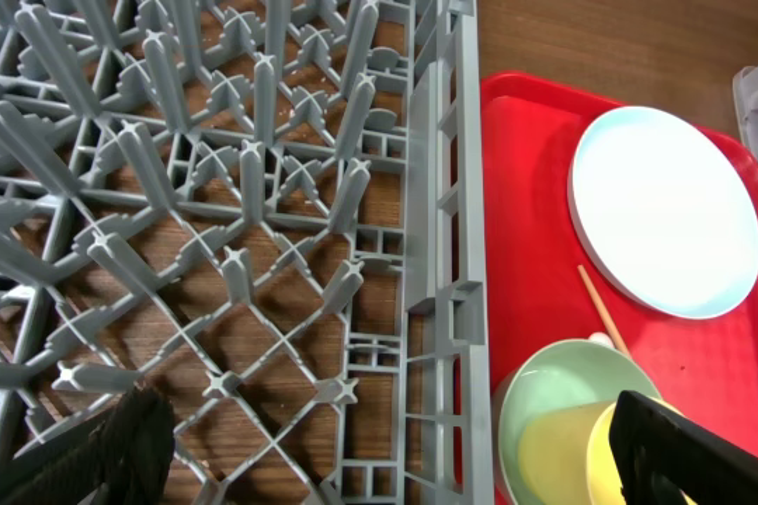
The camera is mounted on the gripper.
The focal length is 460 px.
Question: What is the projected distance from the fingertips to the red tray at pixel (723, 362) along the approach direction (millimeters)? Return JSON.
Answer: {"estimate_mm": 214}

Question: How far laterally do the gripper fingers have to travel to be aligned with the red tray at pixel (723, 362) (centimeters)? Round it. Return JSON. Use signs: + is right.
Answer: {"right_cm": 26}

